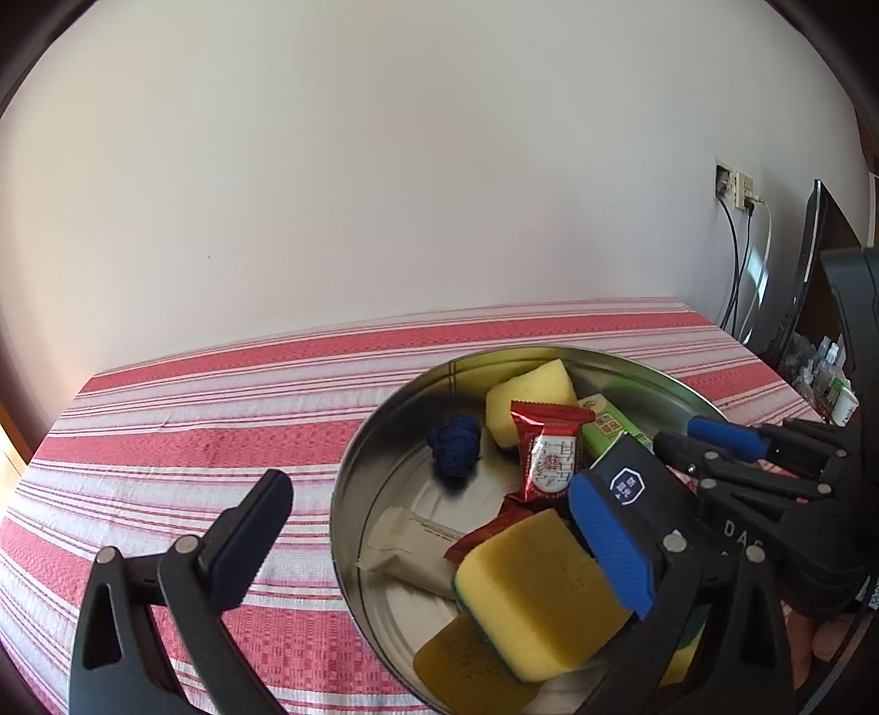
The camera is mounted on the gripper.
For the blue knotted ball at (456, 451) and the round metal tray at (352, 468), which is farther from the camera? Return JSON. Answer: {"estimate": "blue knotted ball"}
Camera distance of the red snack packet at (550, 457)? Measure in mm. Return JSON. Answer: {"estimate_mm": 189}
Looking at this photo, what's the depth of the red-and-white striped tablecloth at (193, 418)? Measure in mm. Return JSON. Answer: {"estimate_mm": 301}
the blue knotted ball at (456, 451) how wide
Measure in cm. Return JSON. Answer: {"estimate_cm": 3.5}
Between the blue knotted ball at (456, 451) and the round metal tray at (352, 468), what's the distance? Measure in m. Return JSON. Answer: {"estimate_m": 0.072}
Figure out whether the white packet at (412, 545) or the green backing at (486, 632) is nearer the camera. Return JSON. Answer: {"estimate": "green backing"}
